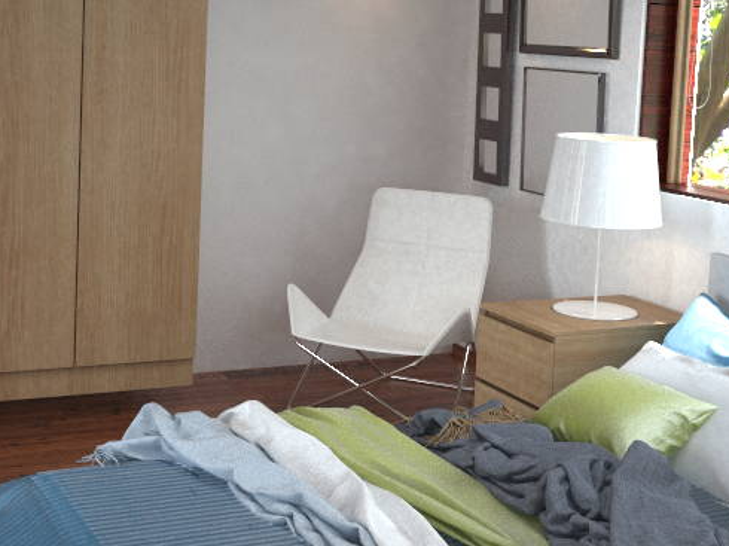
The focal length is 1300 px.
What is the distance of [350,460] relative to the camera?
3.20 metres

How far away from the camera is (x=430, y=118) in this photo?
18.4 feet

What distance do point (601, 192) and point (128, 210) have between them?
160 centimetres

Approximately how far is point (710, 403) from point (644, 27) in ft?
5.39

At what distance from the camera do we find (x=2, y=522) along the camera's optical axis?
3.10 meters

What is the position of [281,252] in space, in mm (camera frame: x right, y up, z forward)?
(-344, 90, 5414)

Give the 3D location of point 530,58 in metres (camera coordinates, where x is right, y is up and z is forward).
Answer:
(0.67, 0.87, 5.21)

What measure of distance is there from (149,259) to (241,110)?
0.94 m

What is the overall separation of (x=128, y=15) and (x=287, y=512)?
206 cm

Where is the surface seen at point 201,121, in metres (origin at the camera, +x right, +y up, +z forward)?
(-0.57, 0.53, 4.52)

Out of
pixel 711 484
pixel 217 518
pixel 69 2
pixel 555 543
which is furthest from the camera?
pixel 69 2

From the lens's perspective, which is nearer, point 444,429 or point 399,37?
point 444,429

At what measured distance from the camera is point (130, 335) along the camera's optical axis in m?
4.56

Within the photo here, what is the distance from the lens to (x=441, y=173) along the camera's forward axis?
5684 millimetres

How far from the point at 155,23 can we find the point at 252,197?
110 centimetres

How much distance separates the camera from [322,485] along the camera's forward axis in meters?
3.16

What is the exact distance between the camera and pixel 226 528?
296cm

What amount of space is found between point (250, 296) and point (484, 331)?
130 centimetres

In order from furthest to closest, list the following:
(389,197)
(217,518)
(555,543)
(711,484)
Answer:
(389,197), (711,484), (217,518), (555,543)

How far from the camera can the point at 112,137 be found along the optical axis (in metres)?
4.39

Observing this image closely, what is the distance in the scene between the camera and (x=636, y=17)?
4.61m

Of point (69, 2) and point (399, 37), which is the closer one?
point (69, 2)

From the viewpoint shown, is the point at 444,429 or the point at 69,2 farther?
the point at 69,2
